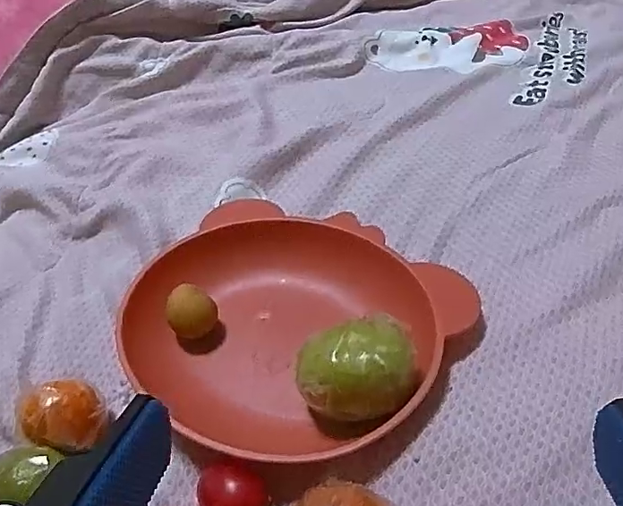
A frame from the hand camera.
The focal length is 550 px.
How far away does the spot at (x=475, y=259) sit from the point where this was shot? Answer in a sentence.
Along the camera's viewing axis, the spot at (x=475, y=259) is 27.7 cm out.

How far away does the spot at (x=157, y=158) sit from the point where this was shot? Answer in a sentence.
Along the camera's viewing axis, the spot at (x=157, y=158) is 36.7 cm out.

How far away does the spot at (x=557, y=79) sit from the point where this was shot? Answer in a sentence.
Along the camera's viewing axis, the spot at (x=557, y=79) is 42.0 cm out.

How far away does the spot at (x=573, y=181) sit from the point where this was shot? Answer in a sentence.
Along the camera's viewing axis, the spot at (x=573, y=181) is 31.0 cm out.

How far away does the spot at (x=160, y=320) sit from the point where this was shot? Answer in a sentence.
Along the camera's viewing axis, the spot at (x=160, y=320) is 27.3 cm out.

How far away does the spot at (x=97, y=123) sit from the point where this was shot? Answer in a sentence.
Along the camera's viewing axis, the spot at (x=97, y=123) is 43.4 cm out.

